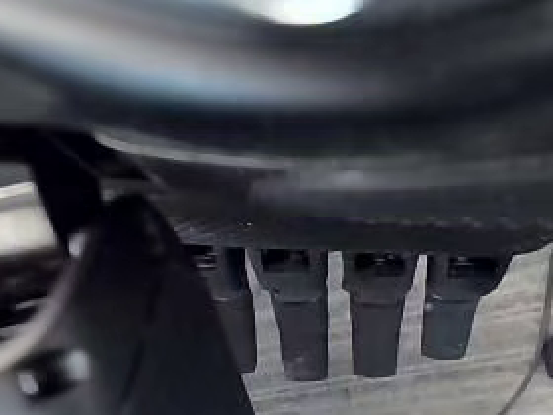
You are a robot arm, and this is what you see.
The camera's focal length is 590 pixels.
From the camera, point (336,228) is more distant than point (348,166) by 2.0cm.
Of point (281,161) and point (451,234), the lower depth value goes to point (281,161).
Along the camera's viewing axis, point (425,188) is 6.6cm out.
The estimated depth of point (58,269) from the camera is 5.9cm.
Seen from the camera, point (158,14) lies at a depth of 5.2cm.
